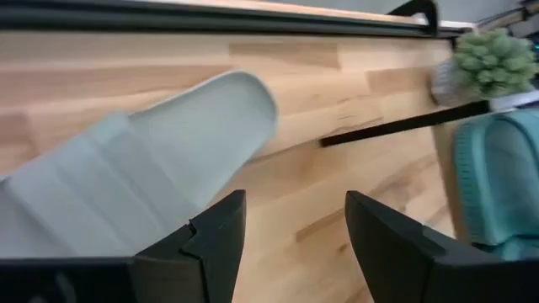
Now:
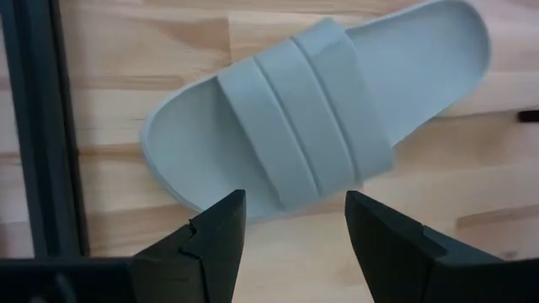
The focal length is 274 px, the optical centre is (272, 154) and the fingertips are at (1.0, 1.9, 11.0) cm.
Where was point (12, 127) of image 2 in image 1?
out of view
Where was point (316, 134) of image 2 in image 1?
[120, 209]
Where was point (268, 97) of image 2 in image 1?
[66, 188]
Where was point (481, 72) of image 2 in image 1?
[272, 122]
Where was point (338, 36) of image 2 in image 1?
[123, 125]
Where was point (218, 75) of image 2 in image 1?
[12, 176]
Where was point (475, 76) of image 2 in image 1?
[267, 126]
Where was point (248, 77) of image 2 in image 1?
[44, 174]
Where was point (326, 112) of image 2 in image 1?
[125, 189]
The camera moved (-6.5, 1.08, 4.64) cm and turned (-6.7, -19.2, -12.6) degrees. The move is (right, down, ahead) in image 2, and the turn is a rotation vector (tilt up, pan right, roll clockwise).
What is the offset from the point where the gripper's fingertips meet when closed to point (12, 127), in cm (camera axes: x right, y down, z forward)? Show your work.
Same point in image 1: out of view, so can't triangulate
Estimated depth ≈ 16.7 cm
Right of the camera ≈ -16.1 cm
Down from the camera ≈ -1.7 cm
Offset = (right, down, depth) − fingertips = (-16.1, -1.7, 16.7) − (1.0, 1.9, 11.0) = (-17.1, -3.6, 5.7) cm
Is that point where the fingertips would close? no
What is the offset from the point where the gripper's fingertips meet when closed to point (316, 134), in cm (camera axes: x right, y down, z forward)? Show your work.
Same point in image 1: (120, 209)
Lens distortion: small
Corrected for the turn = (120, 209) rotated by (6.7, 19.2, 12.6) degrees = (221, 151)
Shift in x = 221 − 316 = -95 px
Pixels from centre = 221 − 272 = -51 px
Depth = (focal length × move right − pixels from centre × move ahead) ÷ shift = (274 × (-6.5) − (-51) × 4.64) ÷ (-95) = (-1781 − (-236.64)) ÷ (-95) = -1544.36 ÷ (-95) = 16.3 cm
Right of the camera = (x − centre x) × depth ÷ focal length = (316 − 272) × 16.3 ÷ 274 = 2.6 cm
Down from the camera = (y − centre y) × depth ÷ focal length = (134 − 154) × 16.3 ÷ 274 = -1.2 cm
Offset = (right, down, depth) − fingertips = (2.6, -1.2, 16.3) − (1.0, 1.9, 11.0) = (1.6, -3.1, 5.3) cm
Is that point where the fingertips would close? no
